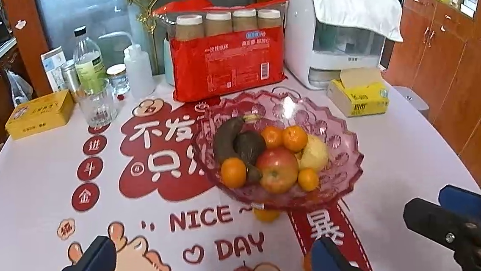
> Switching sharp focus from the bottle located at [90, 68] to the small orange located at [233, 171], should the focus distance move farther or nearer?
nearer
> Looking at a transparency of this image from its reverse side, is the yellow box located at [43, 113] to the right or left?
right
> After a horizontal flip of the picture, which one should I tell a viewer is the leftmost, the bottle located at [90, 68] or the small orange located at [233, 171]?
the small orange
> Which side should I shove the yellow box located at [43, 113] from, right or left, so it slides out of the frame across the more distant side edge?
left
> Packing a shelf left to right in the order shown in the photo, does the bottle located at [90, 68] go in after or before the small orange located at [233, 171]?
before
